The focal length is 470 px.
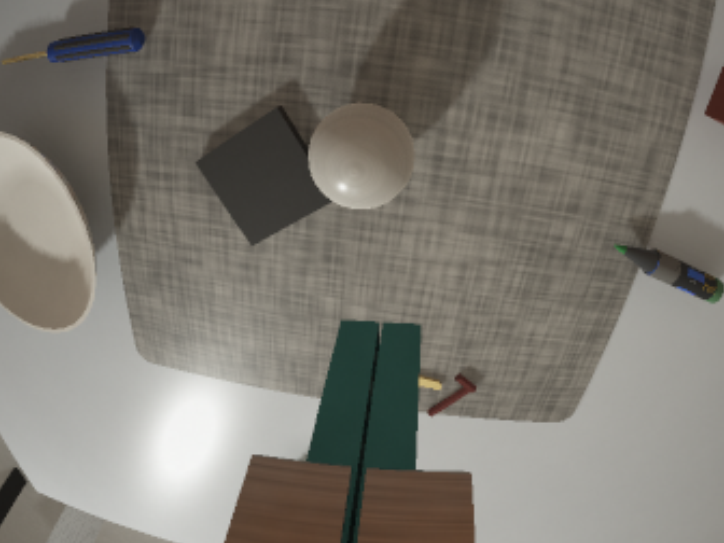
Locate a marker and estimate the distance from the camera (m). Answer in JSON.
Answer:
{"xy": [675, 272], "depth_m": 0.234}

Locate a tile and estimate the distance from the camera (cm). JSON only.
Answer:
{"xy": [263, 177], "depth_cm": 24.4}

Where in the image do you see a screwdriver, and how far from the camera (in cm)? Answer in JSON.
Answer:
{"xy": [89, 46], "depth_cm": 21.2}

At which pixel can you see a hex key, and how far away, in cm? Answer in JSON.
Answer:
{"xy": [455, 395], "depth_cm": 31.0}

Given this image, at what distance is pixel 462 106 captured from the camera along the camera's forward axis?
22.2 centimetres

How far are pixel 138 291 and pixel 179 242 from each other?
2.28 inches

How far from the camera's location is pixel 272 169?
0.792ft

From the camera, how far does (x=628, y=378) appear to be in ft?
0.976

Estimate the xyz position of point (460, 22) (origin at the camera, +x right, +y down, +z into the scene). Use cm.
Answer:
(4.5, -12.0, 20.1)

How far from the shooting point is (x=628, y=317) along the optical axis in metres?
0.273

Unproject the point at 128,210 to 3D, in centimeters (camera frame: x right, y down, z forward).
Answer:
(-15.0, -3.6, 27.4)

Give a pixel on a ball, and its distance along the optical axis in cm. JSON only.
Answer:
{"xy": [360, 156], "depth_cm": 19.1}

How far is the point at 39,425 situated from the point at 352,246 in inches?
16.91

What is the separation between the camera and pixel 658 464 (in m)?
0.346

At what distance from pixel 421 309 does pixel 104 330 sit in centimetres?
24.3

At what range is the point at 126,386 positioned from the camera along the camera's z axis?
1.176 feet

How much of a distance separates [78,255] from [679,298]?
0.411m

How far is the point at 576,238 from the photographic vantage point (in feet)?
0.816

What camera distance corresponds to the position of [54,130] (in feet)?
0.834

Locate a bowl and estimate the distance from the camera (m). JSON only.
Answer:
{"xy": [24, 231], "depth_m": 0.289}
